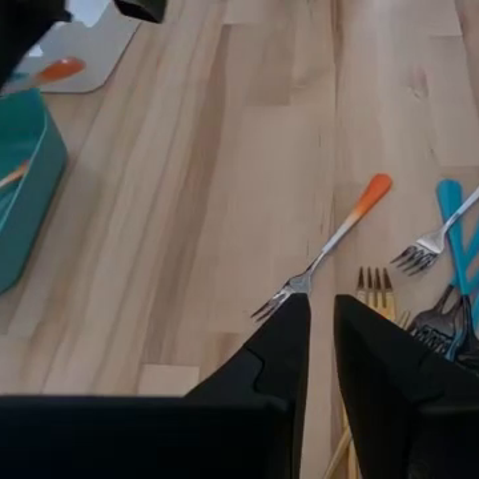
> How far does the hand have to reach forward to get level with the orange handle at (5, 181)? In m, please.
0.304 meters
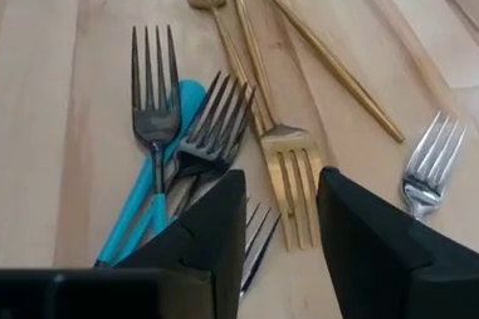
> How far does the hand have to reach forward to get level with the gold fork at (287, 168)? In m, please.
0.077 meters
